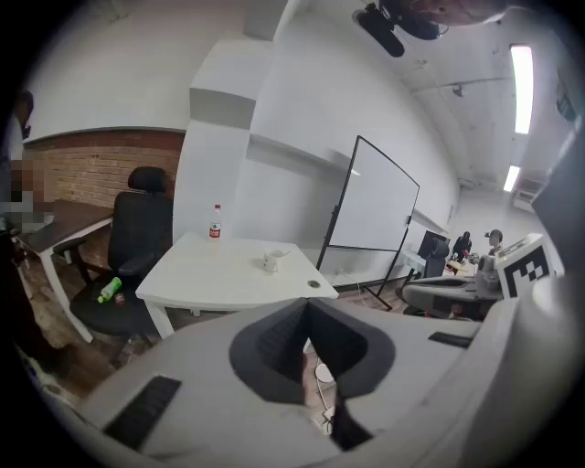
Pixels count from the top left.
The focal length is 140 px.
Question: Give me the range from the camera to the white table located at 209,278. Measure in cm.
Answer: 45.5 cm

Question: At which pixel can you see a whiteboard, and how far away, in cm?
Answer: 370,214, 111.5 cm

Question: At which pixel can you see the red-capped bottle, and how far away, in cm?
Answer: 216,222, 69.7 cm

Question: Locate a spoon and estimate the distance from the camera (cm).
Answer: can't see any spoon

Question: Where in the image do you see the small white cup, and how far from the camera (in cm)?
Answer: 271,261, 59.9 cm

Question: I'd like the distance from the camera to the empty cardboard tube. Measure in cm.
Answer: not visible

